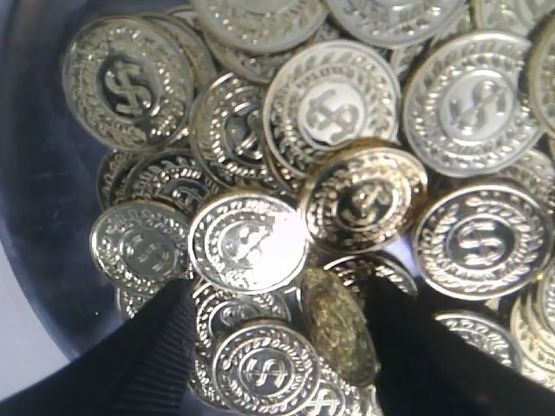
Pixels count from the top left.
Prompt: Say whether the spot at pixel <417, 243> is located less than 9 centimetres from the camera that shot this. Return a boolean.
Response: False

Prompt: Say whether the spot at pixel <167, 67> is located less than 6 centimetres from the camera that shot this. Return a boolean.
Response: False

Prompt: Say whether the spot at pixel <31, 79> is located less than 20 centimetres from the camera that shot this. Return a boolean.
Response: True

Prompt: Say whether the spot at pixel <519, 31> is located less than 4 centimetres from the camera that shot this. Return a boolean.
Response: False

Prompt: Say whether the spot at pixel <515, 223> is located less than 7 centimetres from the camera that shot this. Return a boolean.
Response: False

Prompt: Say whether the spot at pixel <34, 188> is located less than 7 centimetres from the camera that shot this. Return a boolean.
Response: False

